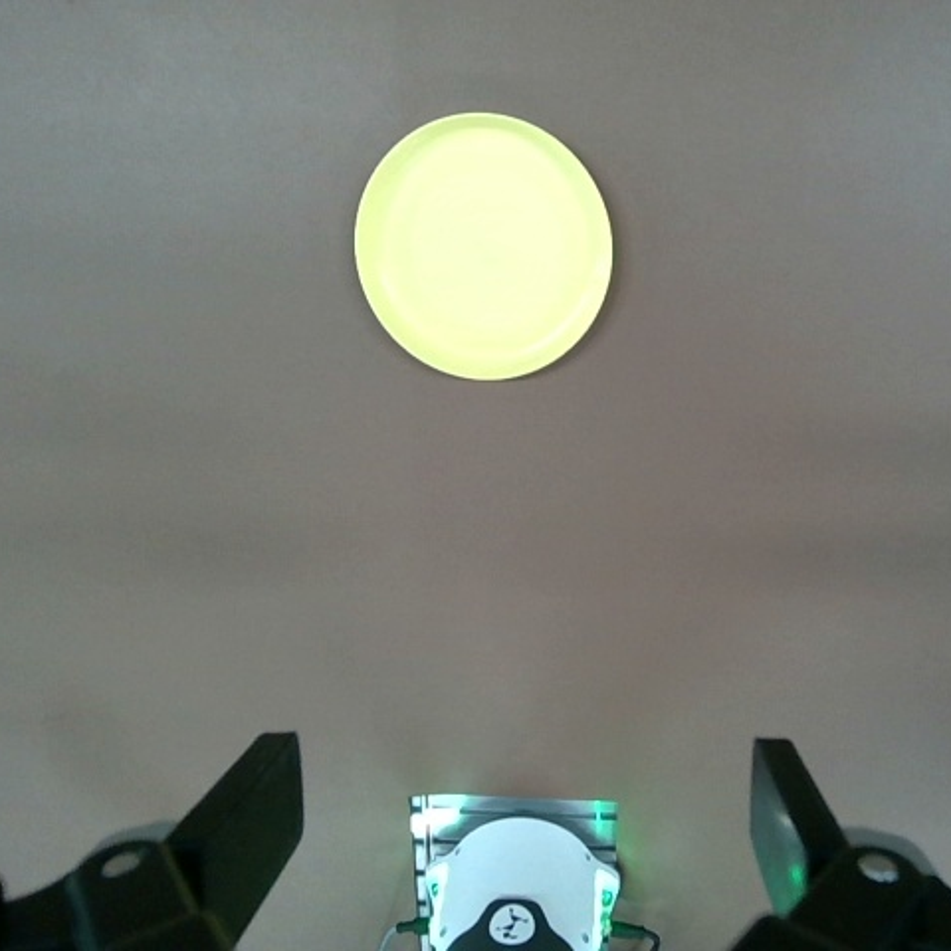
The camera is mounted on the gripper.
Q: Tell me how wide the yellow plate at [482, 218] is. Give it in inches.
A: I'd say 7.3 inches.
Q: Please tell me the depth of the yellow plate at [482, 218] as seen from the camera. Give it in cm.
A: The camera is 55.6 centimeters from the yellow plate at [482, 218].
